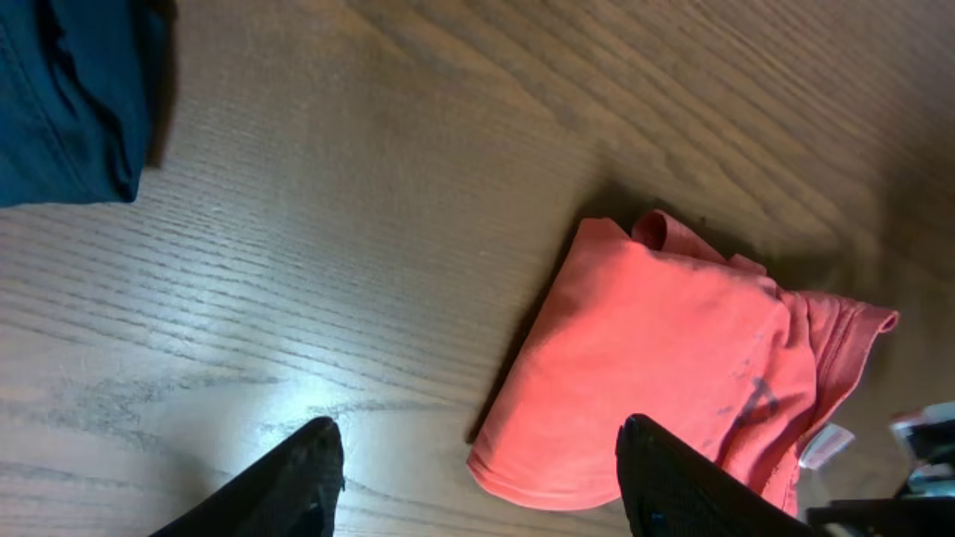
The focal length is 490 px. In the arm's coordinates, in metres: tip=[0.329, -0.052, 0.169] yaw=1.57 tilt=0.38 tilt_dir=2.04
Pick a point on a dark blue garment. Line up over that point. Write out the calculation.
Dark blue garment: pixel (81, 45)
Going straight down, the gripper lands at: (368, 240)
Offset right in the image ≈ -0.100 m
Offset up in the image ≈ 0.087 m
Image right, in the arm's axes = (cos(yaw), sin(yaw)) = (cos(1.57), sin(1.57)) = (0.001, 1.000)
Image up, in the arm's axes = (-sin(yaw), cos(yaw)) = (-1.000, 0.001)
Move = offset right × image right + offset up × image up = -0.100 × (0.001, 1.000) + 0.087 × (-1.000, 0.001) = (-0.087, -0.100) m
Target = tip + move = (0.329, -0.052) + (-0.087, -0.100) = (0.242, -0.152) m
Length of the move = √((-0.087)² + (-0.100)²) = 0.133 m
Already lined up (within 0.02 m)? 0.133 ≥ 0.02, so no
